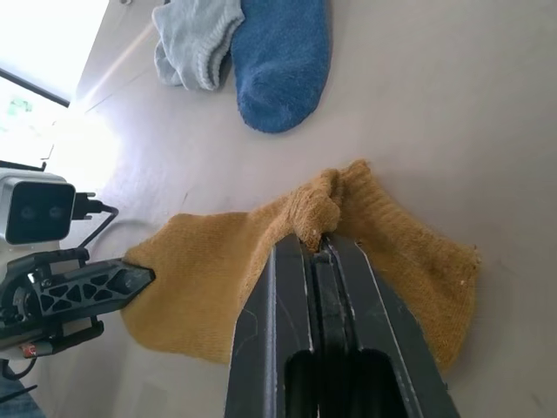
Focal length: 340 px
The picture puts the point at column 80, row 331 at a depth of 209 mm.
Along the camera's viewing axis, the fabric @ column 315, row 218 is 98 mm out.
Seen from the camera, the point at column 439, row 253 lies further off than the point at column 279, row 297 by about 46 mm.
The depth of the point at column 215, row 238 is 173 mm.
